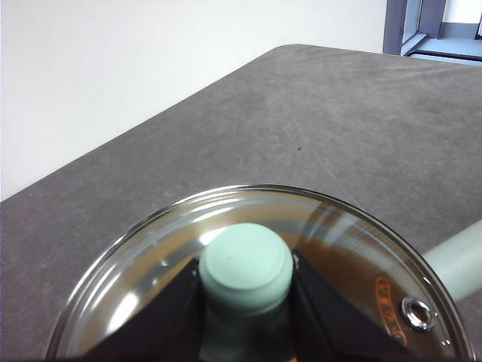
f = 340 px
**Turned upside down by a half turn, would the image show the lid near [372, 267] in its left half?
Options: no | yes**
yes

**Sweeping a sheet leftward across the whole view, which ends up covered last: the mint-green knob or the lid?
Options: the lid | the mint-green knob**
the mint-green knob

